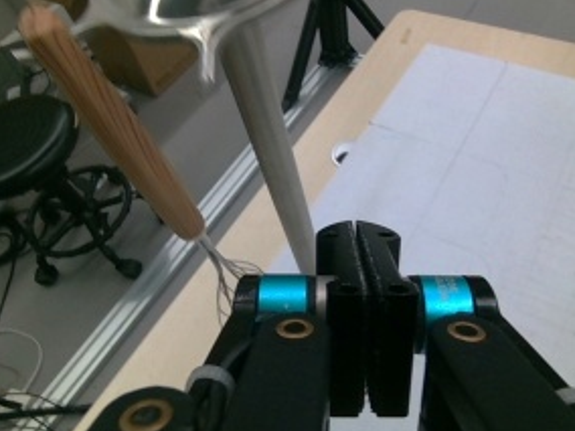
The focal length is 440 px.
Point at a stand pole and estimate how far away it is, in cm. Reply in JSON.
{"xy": [272, 168], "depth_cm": 22.3}
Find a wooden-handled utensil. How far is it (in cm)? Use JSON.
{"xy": [110, 122], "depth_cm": 14.9}
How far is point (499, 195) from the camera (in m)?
0.534
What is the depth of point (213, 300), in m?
0.521
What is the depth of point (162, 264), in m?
1.301
